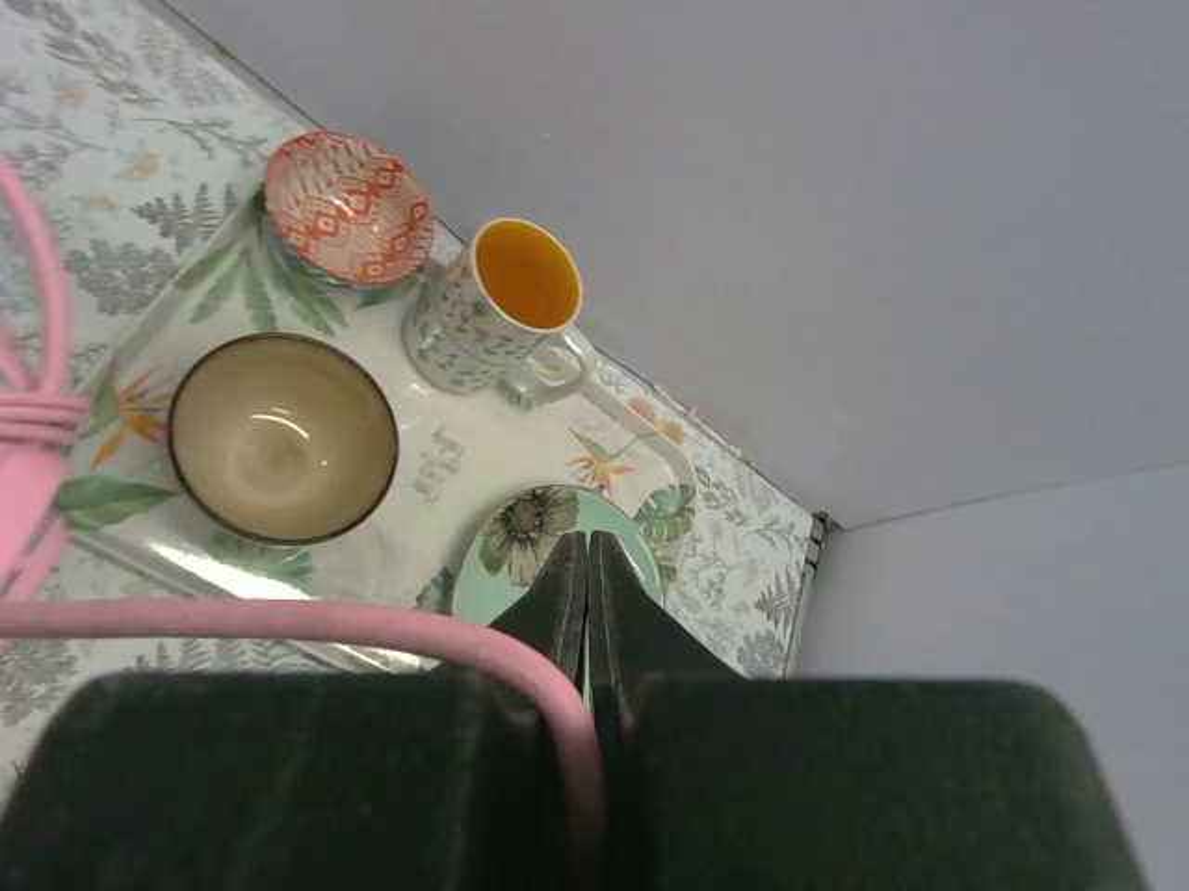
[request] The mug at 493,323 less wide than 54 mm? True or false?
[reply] false
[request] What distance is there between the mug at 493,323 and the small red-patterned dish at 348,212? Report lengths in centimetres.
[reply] 16.8 cm
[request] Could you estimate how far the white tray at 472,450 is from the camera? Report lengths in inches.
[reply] 22.6 in
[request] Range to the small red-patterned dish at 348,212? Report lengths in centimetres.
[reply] 55.1 cm
